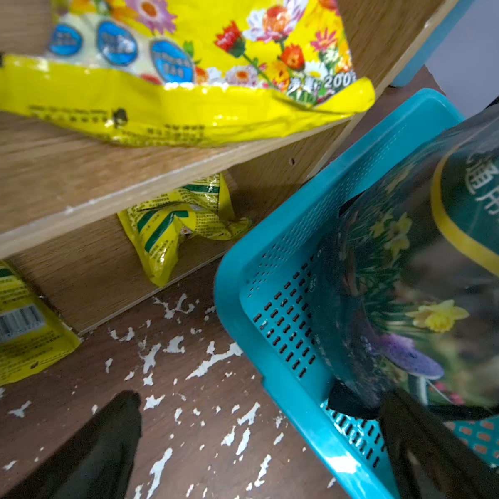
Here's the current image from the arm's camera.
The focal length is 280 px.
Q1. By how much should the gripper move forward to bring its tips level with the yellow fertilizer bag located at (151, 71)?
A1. 2.4 cm

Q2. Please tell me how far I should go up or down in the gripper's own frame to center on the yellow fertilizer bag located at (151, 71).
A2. Up 9.3 cm

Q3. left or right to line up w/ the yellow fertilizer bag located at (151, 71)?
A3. Left

